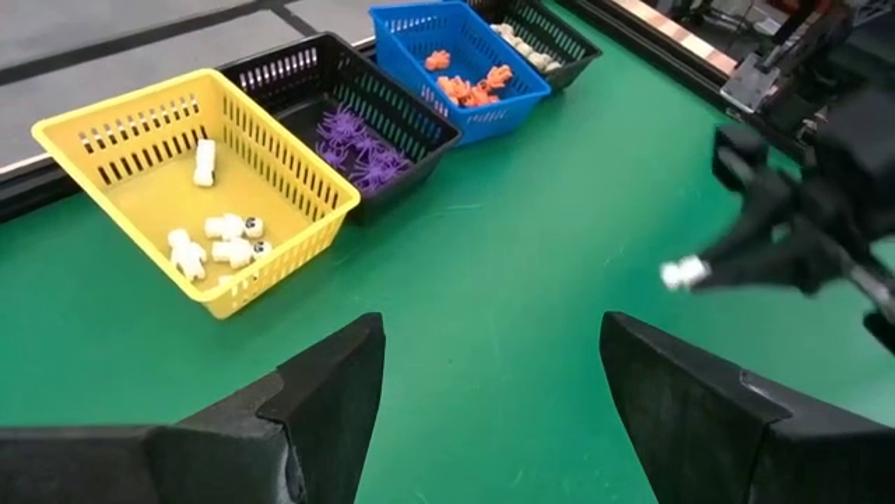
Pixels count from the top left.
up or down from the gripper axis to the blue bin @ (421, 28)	up
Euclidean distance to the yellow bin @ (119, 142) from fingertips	28.7 centimetres
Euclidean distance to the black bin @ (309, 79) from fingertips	34.2 centimetres
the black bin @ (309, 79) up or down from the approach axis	up
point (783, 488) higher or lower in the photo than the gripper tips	lower
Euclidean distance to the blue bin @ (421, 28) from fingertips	41.7 centimetres
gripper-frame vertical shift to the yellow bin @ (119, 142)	2.8 centimetres up
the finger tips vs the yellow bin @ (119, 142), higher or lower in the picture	lower
